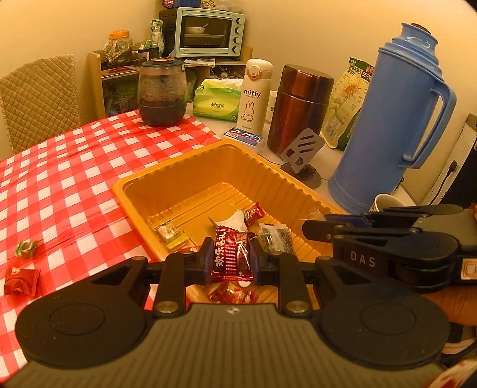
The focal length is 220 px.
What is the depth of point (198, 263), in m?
0.102
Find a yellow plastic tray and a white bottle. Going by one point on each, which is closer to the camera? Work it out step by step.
Yellow plastic tray: at (221, 178), depth: about 38.0 cm
White bottle: at (259, 70), depth: about 42.5 cm
Compare the depths: 38.0 < 42.5
Closer: yellow plastic tray
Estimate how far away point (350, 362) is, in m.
0.034
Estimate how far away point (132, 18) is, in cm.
91.8
